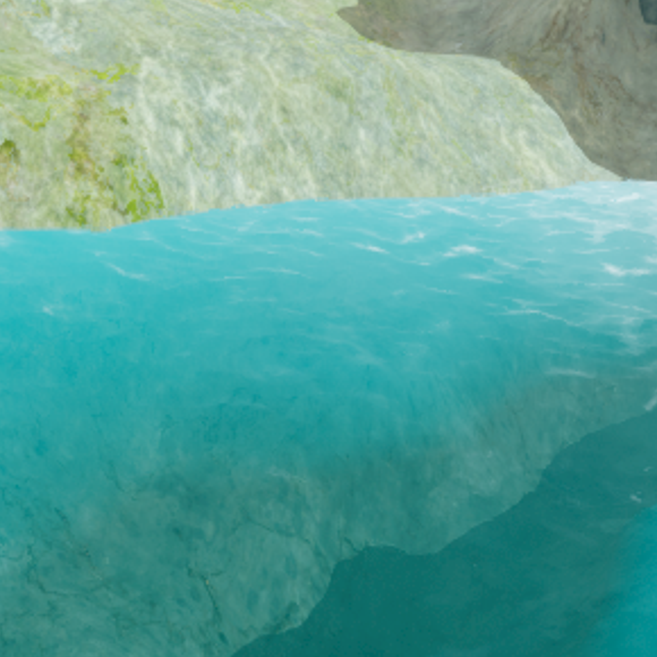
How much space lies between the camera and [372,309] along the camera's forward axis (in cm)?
2030

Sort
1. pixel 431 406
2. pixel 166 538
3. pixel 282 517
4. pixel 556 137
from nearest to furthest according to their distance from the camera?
pixel 166 538, pixel 282 517, pixel 431 406, pixel 556 137

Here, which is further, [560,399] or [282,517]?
[560,399]

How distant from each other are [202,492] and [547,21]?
25915 millimetres

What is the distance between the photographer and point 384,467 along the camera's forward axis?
17.8 meters

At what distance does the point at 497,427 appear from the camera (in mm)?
20660

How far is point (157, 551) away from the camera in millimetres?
14572

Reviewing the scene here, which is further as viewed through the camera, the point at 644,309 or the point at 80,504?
the point at 644,309

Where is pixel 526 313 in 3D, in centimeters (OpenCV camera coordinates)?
(588, -26, 2278)

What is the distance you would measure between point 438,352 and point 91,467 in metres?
9.58

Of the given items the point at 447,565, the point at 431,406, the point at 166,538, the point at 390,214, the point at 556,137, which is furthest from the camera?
the point at 556,137

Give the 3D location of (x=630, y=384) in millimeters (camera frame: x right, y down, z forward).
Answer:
(9645, 1974, 24253)

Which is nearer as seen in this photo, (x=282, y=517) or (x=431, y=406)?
(x=282, y=517)

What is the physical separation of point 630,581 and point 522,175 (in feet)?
52.7

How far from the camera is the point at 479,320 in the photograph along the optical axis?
21680 mm

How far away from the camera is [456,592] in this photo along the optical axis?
17.1 m

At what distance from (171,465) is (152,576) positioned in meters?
2.68

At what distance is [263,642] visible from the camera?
15.2 metres

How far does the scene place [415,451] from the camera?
59.7ft

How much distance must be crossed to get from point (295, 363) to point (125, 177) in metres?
6.24

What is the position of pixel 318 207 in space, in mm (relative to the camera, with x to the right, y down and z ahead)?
(-379, -3351, 22003)

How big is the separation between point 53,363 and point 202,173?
7.25 m

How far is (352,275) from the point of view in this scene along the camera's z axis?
69.5ft
